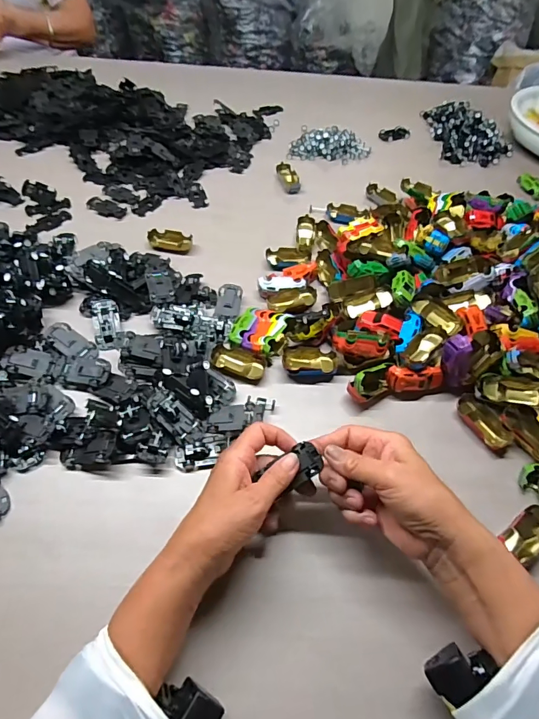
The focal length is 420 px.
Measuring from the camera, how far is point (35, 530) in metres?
0.39

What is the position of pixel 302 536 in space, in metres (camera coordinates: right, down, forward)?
(0.031, 0.167, 0.399)

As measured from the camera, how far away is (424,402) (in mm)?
479

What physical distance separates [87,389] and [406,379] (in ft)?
1.16

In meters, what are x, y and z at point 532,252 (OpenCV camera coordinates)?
(0.344, -0.140, 0.554)

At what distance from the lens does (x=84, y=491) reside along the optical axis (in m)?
0.41

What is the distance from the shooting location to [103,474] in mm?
420

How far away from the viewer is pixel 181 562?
301 mm

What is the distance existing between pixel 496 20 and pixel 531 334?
2059mm

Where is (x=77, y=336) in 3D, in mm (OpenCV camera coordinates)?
(-228, -27, 502)

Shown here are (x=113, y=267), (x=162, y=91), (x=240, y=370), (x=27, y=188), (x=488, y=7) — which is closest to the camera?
(x=240, y=370)

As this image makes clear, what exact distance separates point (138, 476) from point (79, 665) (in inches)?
6.60

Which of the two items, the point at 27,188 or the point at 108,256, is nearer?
the point at 108,256

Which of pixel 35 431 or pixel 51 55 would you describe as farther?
pixel 51 55

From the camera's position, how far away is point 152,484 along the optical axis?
416mm

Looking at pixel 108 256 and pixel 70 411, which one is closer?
pixel 70 411

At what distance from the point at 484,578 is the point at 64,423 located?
1.290 ft

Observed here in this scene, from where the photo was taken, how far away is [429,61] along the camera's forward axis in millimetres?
2046

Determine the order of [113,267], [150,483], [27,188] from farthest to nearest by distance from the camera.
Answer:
[27,188] > [113,267] > [150,483]

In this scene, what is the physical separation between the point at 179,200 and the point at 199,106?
1.042 feet

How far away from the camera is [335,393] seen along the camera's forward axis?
0.48m

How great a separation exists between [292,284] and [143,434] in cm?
26.5

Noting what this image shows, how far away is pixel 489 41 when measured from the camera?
1.84 m
